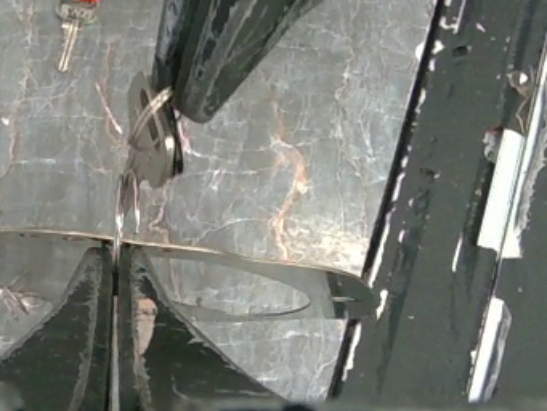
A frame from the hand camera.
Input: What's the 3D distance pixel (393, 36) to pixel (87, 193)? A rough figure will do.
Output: Straight line: 0.20 meters.
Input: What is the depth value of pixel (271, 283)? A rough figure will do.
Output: It's 0.37 meters away.
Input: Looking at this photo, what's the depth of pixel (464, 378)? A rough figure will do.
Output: About 0.38 meters.
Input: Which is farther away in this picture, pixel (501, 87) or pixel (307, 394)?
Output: Pixel (501, 87) is further.
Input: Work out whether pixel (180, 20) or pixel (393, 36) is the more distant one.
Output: Pixel (393, 36) sits farther back.
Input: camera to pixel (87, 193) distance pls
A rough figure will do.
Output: Roughly 0.37 meters.
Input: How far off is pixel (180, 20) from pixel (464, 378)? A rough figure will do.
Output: Best guess: 0.30 meters.
